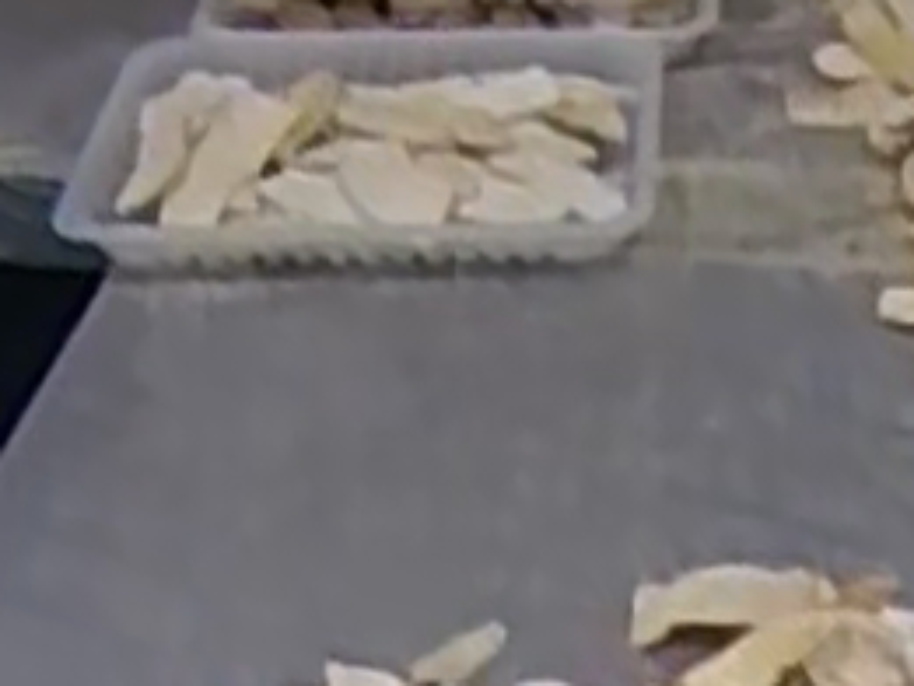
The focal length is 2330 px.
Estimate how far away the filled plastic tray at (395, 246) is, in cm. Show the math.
Opposite edges: (79, 154), (661, 146)
Actual size ≈ 24.1 cm
Size in the image = √((661 − 79)² + (154 − 146)²) = 582 px
Depth = focal length × actual size ÷ size in the image = 2330 × 24.1 ÷ 582 = 96.5 cm
